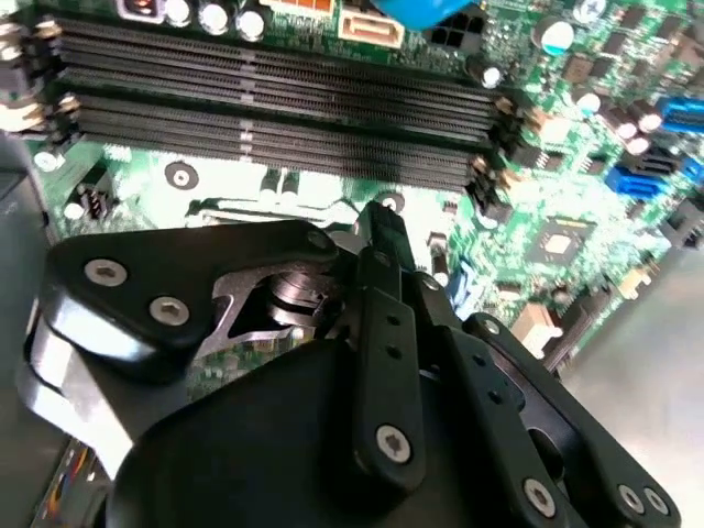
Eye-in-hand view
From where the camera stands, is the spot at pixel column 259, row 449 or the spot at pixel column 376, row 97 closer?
The spot at pixel column 259, row 449

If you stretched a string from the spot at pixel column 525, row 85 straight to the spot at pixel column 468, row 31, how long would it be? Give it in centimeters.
About 3.3 cm

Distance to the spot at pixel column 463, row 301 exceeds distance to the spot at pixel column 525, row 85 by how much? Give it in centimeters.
About 4.5 cm

